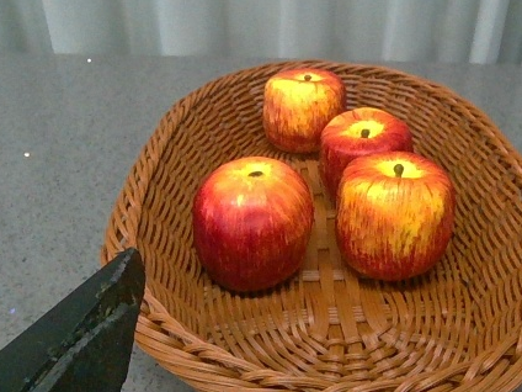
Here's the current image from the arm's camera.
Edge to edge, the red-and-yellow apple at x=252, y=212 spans 64 mm.
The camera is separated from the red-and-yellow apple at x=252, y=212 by 255 mm.
